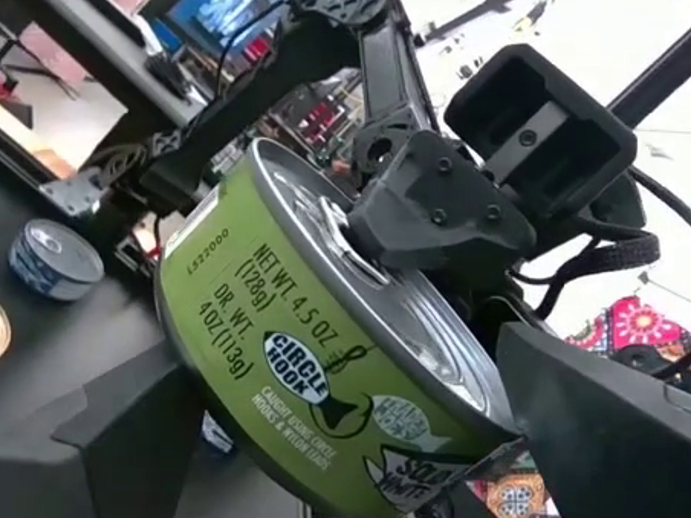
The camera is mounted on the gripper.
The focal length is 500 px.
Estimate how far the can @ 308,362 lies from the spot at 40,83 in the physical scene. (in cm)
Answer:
347.6 cm
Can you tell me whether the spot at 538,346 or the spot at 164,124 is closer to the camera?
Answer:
the spot at 538,346
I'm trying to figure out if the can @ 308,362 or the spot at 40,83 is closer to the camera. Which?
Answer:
the can @ 308,362
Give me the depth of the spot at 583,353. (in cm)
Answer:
9.1 cm
